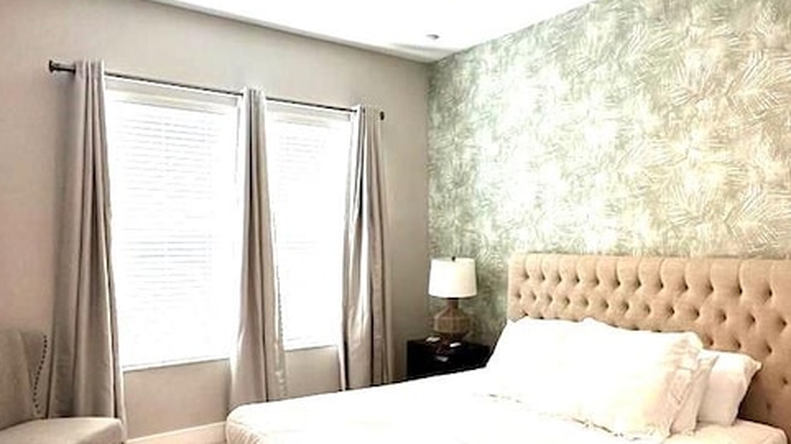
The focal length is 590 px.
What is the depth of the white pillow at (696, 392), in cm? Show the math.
Opposite edges: (712, 351), (679, 435)
Actual size: about 39.4 cm
Size in the image = sqrt((712 - 679)^2 + (435 - 351)^2) = 90 px
Depth = focal length * actual size / size in the image = 590 * 39.4 / 90 = 258.3 cm
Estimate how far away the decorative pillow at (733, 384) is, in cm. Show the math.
Opposite edges: (736, 352), (722, 426)
Actual size: about 34.5 cm
Size in the image = sqrt((736 - 722)^2 + (426 - 352)^2) = 75 px
Depth = focal length * actual size / size in the image = 590 * 34.5 / 75 = 271.4 cm
